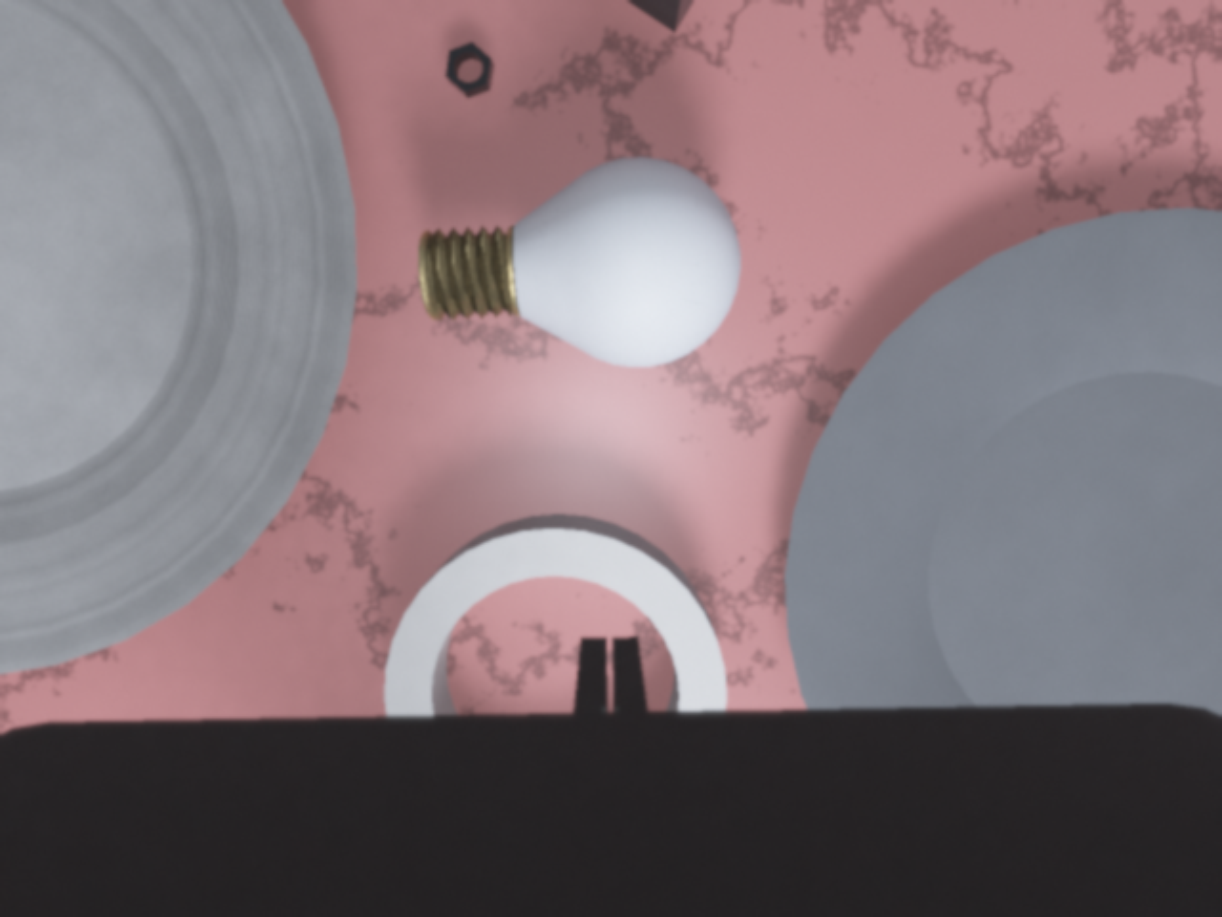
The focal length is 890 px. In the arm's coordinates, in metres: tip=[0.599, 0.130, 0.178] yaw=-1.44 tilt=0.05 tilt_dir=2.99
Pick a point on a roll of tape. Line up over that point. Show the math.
Roll of tape: at (560, 554)
Spot straight below the gripper: (614, 519)
Error right in the picture ≈ -0.016 m
Error up in the picture ≈ -0.006 m
Picture right, in the arm's axes = (cos(yaw), sin(yaw)) = (cos(-1.44), sin(-1.44)) = (0.130, -0.991)
Picture up, in the arm's axes = (-sin(yaw), cos(yaw)) = (0.991, 0.130)
Move = error right × picture right + error up × picture up = -0.016 × (0.130, -0.991) + (-0.006) × (0.991, 0.130) = (-0.008, 0.015) m
Target = tip + move = (0.599, 0.130) + (-0.008, 0.015) = (0.591, 0.145) m
Distance to move = √((-0.008)² + 0.015²) = 0.017 m
Lined up to begin with (within 0.02 m)? 0.017 < 0.02, so yes
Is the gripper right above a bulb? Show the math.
Bulb: at (600, 264)
Spot straight below the gripper: (614, 519)
Error right in the picture ≈ -0.002 m
Error up in the picture ≈ 0.076 m
Picture right, in the arm's axes = (cos(yaw), sin(yaw)) = (cos(-1.44), sin(-1.44)) = (0.130, -0.991)
Picture up, in the arm's axes = (-sin(yaw), cos(yaw)) = (0.991, 0.130)
Move = error right × picture right + error up × picture up = -0.002 × (0.130, -0.991) + 0.076 × (0.991, 0.130) = (0.075, 0.012) m
Target = tip + move = (0.599, 0.130) + (0.075, 0.012) = (0.674, 0.142) m
Distance to move = √(0.075² + 0.012²) = 0.076 m
Lined up (within 0.02 m)? 0.076 ≥ 0.02, so no
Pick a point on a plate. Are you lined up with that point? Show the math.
Plate: at (1028, 486)
Spot straight below the gripper: (614, 519)
Error right in the picture ≈ 0.131 m
Error up in the picture ≈ 0.010 m
Picture right, in the arm's axes = (cos(yaw), sin(yaw)) = (cos(-1.44), sin(-1.44)) = (0.130, -0.991)
Picture up, in the arm's axes = (-sin(yaw), cos(yaw)) = (0.991, 0.130)
Move = error right × picture right + error up × picture up = 0.131 × (0.130, -0.991) + 0.010 × (0.991, 0.130) = (0.027, -0.129) m
Target = tip + move = (0.599, 0.130) + (0.027, -0.129) = (0.626, 0.001) m
Distance to move = √(0.027² + (-0.129)²) = 0.132 m
Lined up (within 0.02 m)? 0.132 ≥ 0.02, so no
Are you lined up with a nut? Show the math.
Nut: at (463, 56)
Spot straight below the gripper: (614, 519)
Error right in the picture ≈ -0.044 m
Error up in the picture ≈ 0.143 m
Picture right, in the arm's axes = (cos(yaw), sin(yaw)) = (cos(-1.44), sin(-1.44)) = (0.130, -0.991)
Picture up, in the arm's axes = (-sin(yaw), cos(yaw)) = (0.991, 0.130)
Move = error right × picture right + error up × picture up = -0.044 × (0.130, -0.991) + 0.143 × (0.991, 0.130) = (0.136, 0.062) m
Target = tip + move = (0.599, 0.130) + (0.136, 0.062) = (0.735, 0.192) m
Distance to move = √(0.136² + 0.062²) = 0.149 m
Lined up (within 0.02 m)? 0.149 ≥ 0.02, so no
